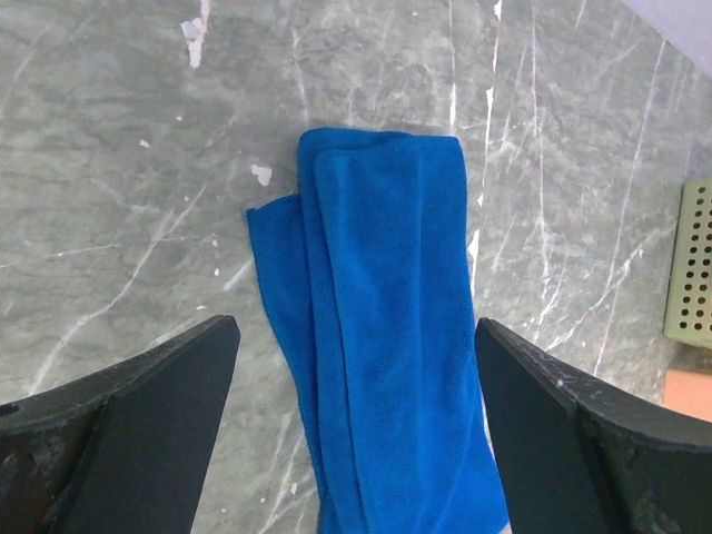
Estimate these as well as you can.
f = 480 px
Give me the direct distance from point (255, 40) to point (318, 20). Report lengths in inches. Roughly 1.8 inches in a straight line.
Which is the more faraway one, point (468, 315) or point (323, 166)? Point (468, 315).
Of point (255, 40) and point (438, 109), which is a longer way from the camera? My answer is point (438, 109).
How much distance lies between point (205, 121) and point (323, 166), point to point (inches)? Estimated: 2.6 inches.
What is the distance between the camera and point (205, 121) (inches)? 10.3 inches.
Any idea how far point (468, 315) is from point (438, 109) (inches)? I'd say 6.0 inches.
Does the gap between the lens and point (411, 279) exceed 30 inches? No
